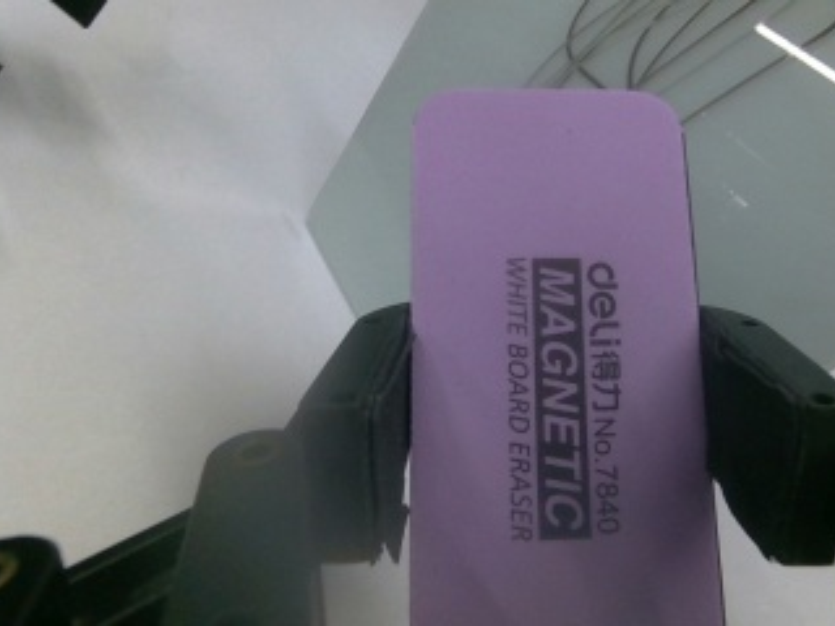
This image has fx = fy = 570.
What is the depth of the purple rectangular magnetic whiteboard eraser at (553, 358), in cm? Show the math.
Physical size ≈ 4.1 cm
Opposite edges: (413, 358), (698, 358)
Apparent size = 698 - 413 = 285 px
Depth = focal length * physical size / apparent size = 570 * 4.1 / 285 = 8.2 cm
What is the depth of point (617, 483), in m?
0.079
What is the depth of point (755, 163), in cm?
15.8
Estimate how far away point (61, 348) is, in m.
0.220
